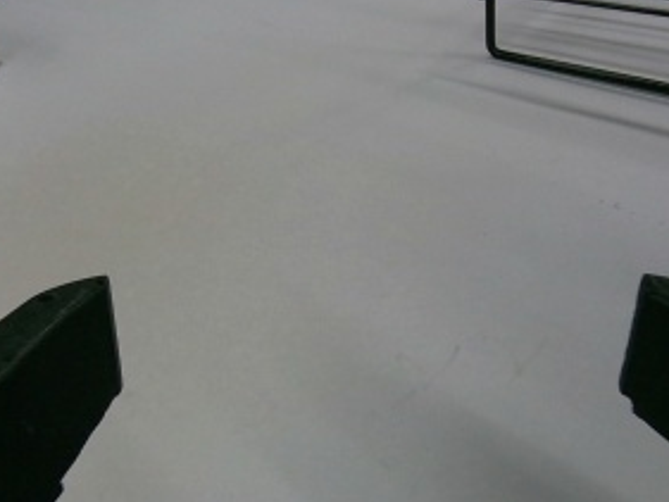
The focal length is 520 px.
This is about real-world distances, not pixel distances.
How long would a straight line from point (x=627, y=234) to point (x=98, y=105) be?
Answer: ~29.2 cm
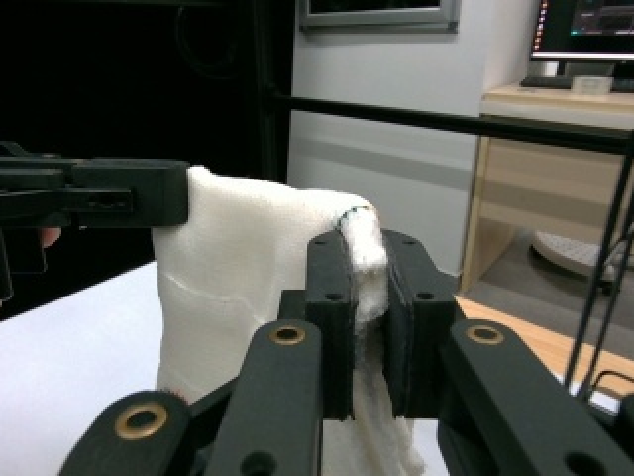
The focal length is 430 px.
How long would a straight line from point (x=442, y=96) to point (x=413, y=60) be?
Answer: ~16.1 cm
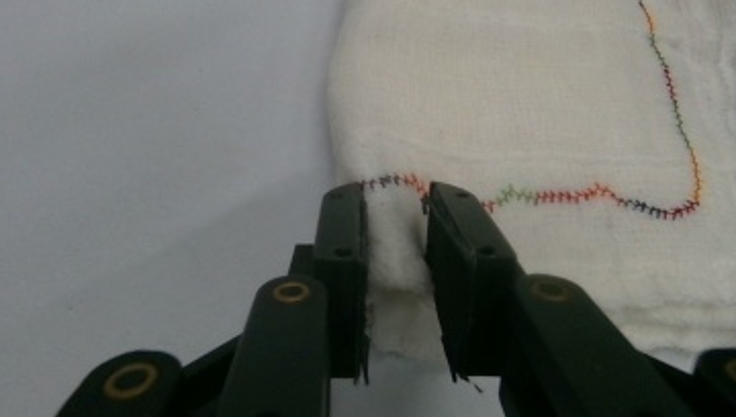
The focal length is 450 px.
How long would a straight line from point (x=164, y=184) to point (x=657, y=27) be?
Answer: ~16.9 cm
